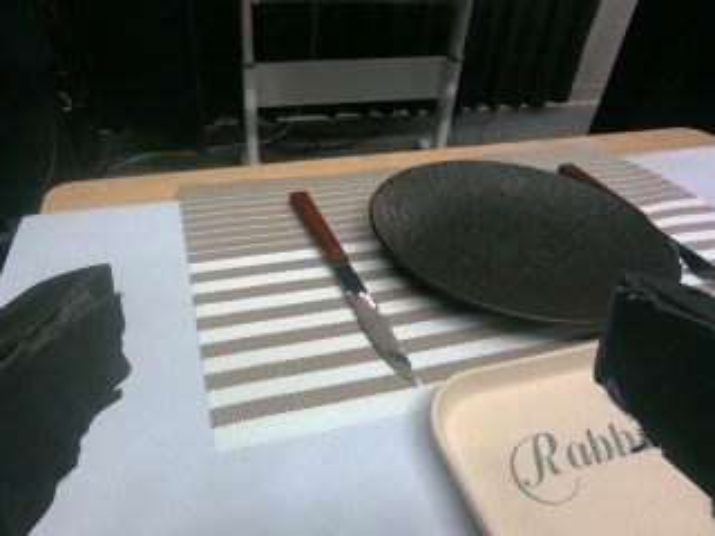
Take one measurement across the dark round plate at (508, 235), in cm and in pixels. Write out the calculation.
Physical size ≈ 20.0 cm
Edges: (372, 206), (677, 277)
Size in pixels = √((677 - 372)² + (277 - 206)²) = 313 px
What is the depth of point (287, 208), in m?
0.397
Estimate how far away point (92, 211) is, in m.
0.387
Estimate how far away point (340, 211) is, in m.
0.399
